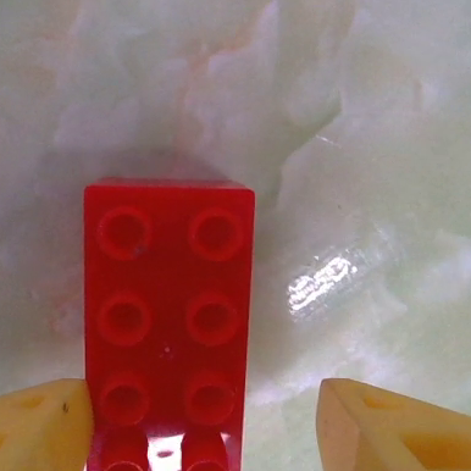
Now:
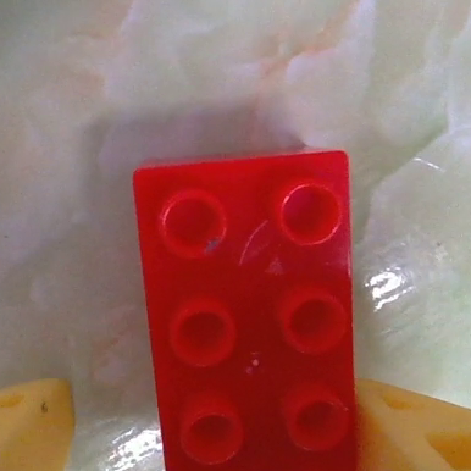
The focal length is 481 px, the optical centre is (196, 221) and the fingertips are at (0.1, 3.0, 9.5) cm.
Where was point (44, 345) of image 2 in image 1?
[11, 299]
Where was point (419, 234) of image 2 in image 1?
[320, 199]
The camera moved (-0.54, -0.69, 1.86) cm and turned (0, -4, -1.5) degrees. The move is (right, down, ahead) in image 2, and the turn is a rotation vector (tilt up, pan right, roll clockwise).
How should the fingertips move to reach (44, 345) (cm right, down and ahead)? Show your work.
Match in image 1: (11, 299)
Lens distortion: small
Corrected for the turn = (11, 299) rotated by (0, 4, 1.5) degrees = (47, 293)
Parallax in y = 293 - 345 = -52 px
Pixels from centre = 293 - 221 = 72 px
Depth = (focal length · move down - pixels from centre · move ahead) / parallax = (481 · (-0.69) - 72 · 1.86) / (-52) = (-331.89 - 133.92) / (-52) = -465.81 / (-52) = 9.0 cm
Right of the camera = (x - centre x) · depth / focal length = (44 - 196) · 9.0 / 481 = -2.8 cm
Down from the camera = (y - centre y) · depth / focal length = (345 - 221) · 9.0 / 481 = 2.3 cm
From the fingertips = (right, down, depth) - fingertips = (-2.8, 2.3, 9.0) - (0.1, 3.0, 9.5) = (-2.9, -0.7, -0.5) cm
If I closed now, would that point be between the fingertips? maybe
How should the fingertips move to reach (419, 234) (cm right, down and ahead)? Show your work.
Match in image 1: (320, 199)
Lens distortion: small
Corrected for the turn = (320, 199) rotated by (0, 4, 1.5) degrees = (357, 202)
Parallax in x = 357 - 419 = -62 px
Pixels from centre = 357 - 196 = 161 px
Depth = (focal length · move right - pixels from centre · move ahead) / parallax = (481 · (-0.54) - 161 · 1.86) / (-62) = (-259.74 - 299.46) / (-62) = -559.2 / (-62) = 9.0 cm
Right of the camera = (x - centre x) · depth / focal length = (419 - 196) · 9.0 / 481 = 4.2 cm
Down from the camera = (y - centre y) · depth / focal length = (234 - 221) · 9.0 / 481 = 0.2 cm
From the fingertips = (right, down, depth) - fingertips = (4.2, 0.2, 9.0) - (0.1, 3.0, 9.5) = (4.1, -2.8, -0.5) cm
If I closed now, would that point be between the fingertips? no
